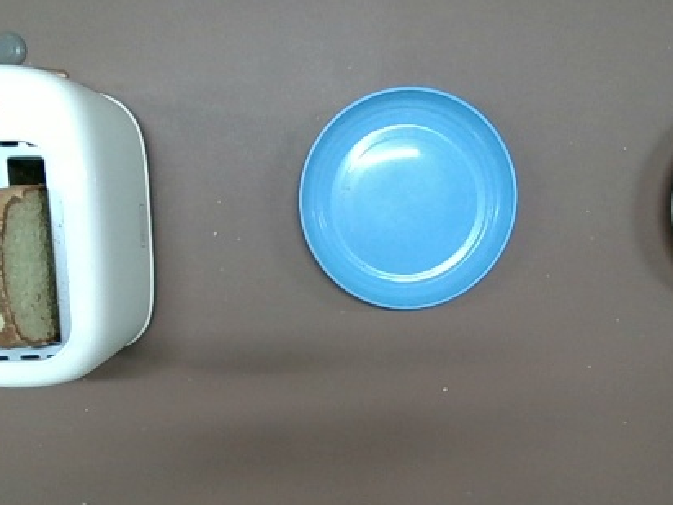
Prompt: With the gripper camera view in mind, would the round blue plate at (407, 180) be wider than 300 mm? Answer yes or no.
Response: no

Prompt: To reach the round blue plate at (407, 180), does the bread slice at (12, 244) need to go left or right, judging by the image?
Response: right

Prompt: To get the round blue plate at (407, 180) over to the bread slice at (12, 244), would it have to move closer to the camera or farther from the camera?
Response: closer

